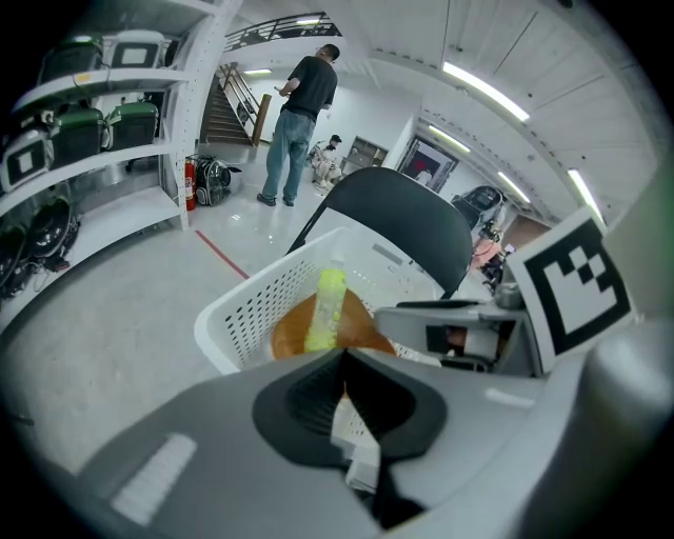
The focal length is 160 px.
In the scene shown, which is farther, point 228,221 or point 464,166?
point 464,166

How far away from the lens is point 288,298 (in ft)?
0.908

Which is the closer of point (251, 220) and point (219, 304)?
point (219, 304)

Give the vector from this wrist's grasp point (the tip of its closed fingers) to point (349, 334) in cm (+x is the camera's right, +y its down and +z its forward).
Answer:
(0.8, 10.2, 25.7)

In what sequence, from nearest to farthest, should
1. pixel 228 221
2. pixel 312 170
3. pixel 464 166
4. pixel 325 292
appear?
pixel 325 292 < pixel 228 221 < pixel 312 170 < pixel 464 166

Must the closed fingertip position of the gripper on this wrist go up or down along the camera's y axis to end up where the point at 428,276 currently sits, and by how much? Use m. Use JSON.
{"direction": "up", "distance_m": 0.036}

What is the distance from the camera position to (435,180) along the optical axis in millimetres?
5012

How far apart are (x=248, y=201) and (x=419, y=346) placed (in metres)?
1.904

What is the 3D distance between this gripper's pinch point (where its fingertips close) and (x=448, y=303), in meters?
0.100

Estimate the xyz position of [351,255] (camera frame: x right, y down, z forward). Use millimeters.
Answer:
(22, -35, 386)

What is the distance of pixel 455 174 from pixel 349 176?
6.371 m

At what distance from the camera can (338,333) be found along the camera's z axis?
0.367m

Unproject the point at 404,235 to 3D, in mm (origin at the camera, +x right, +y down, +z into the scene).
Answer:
(165, -91, 398)

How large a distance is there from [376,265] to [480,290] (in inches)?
139.95

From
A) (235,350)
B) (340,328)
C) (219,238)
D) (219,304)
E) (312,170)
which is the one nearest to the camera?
(219,304)

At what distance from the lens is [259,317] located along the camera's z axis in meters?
0.207

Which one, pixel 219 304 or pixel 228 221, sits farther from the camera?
pixel 228 221

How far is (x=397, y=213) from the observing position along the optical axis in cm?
39.8

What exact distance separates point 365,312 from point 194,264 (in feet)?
3.375

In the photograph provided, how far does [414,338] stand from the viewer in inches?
4.29

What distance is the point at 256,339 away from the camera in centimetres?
23.0

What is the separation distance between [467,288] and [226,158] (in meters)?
4.523

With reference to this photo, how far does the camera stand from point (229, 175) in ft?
3.818

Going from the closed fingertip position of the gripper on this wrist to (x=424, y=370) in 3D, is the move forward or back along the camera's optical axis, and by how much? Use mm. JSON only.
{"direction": "back", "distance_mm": 44}

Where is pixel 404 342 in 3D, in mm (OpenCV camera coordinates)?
(49, 58, 114)

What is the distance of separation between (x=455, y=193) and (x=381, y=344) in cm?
643.2

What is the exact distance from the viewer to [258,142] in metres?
2.923
